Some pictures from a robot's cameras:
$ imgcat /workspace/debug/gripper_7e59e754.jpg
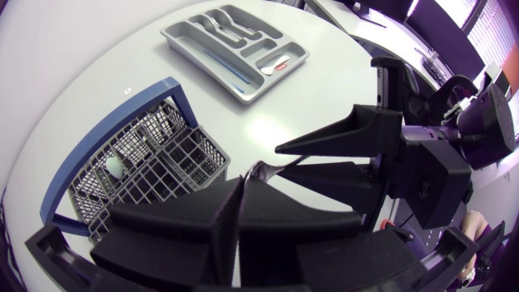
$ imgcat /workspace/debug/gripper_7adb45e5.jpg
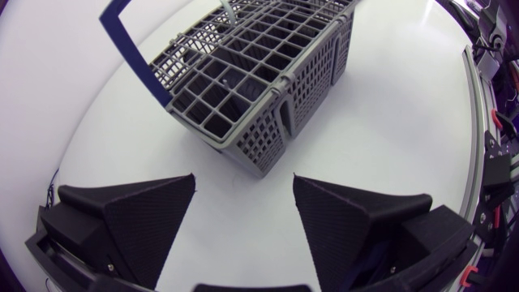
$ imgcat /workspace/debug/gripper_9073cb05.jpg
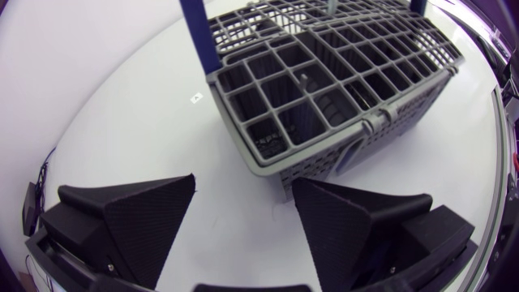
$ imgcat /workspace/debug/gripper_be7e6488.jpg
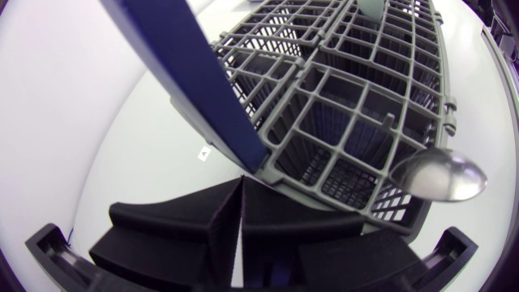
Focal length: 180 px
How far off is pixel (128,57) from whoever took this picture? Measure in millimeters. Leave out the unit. 406
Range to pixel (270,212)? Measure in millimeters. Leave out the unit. 52
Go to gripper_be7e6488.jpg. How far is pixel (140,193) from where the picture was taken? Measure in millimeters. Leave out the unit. 250
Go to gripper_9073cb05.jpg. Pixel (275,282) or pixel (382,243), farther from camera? pixel (275,282)
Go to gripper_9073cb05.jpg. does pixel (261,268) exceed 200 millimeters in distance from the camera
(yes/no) No
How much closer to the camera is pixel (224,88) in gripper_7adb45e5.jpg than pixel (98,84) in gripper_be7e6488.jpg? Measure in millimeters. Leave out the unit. 226
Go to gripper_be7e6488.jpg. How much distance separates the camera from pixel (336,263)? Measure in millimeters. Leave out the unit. 32
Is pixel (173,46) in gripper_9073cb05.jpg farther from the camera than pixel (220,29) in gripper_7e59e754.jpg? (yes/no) No
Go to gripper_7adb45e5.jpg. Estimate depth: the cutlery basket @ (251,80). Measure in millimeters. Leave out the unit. 125
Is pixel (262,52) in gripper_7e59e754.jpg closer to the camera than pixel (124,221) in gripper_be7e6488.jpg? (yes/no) No
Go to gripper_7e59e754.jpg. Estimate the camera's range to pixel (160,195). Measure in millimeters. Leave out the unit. 186
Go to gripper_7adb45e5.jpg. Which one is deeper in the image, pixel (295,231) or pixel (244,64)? pixel (295,231)
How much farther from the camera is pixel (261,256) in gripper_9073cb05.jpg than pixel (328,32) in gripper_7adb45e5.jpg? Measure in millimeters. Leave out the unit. 20
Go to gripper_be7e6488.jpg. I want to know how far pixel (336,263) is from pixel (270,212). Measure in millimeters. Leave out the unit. 26
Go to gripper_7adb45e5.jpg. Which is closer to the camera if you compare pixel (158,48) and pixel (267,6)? pixel (267,6)
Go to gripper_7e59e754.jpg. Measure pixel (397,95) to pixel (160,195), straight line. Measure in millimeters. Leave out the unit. 251
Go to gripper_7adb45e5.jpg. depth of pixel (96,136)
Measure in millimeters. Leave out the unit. 350
